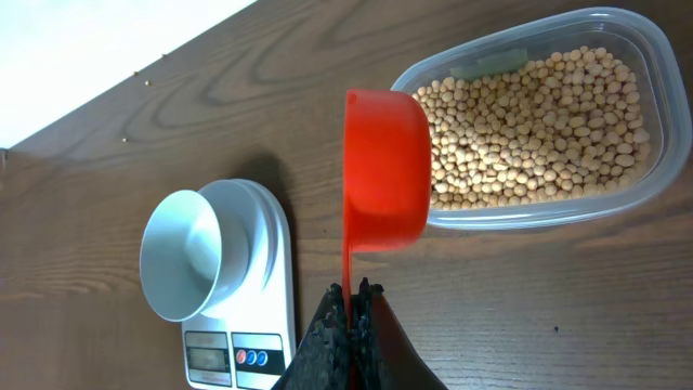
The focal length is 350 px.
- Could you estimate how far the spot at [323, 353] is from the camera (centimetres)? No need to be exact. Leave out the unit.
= 7
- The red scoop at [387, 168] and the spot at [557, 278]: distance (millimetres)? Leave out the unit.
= 215
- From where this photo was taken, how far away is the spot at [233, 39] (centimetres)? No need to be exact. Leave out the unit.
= 46
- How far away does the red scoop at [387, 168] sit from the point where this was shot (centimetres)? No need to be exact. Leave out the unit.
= 9
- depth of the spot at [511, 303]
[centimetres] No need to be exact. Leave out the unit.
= 26
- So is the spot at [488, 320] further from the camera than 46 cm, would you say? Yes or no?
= no
